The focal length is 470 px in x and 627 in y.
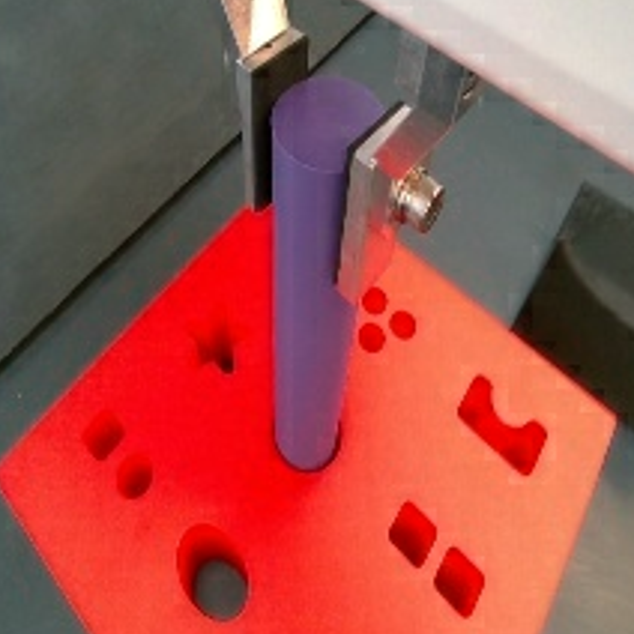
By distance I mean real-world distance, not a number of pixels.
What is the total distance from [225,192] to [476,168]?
0.217 metres

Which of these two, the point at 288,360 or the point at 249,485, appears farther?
the point at 249,485

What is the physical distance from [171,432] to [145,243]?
176 millimetres

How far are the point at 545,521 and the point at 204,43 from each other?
1.213ft

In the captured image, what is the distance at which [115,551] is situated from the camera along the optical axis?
0.205 m

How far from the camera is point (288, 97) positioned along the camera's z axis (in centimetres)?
13.4

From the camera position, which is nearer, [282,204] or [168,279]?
[282,204]

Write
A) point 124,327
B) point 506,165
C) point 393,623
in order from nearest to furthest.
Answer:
point 393,623
point 124,327
point 506,165

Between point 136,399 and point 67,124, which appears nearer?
point 136,399

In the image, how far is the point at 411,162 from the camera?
114mm

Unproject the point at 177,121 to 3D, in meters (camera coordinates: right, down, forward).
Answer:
(-0.119, -0.126, 0.395)

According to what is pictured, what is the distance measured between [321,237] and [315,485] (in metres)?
0.119

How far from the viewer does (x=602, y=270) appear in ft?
1.203

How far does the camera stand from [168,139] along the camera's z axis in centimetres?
39.1

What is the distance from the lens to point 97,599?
19.6 centimetres

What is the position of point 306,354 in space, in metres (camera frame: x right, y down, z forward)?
(-0.004, 0.010, 0.172)

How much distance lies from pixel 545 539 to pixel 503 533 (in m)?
0.019

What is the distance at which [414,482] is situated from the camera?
0.231 metres

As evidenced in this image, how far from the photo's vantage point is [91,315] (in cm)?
33.4

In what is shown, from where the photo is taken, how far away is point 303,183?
126 mm

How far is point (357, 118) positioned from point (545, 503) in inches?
6.97

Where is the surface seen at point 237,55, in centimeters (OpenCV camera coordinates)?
(-2.2, -5.4, 12.7)

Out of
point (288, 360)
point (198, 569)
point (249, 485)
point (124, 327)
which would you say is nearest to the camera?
point (288, 360)
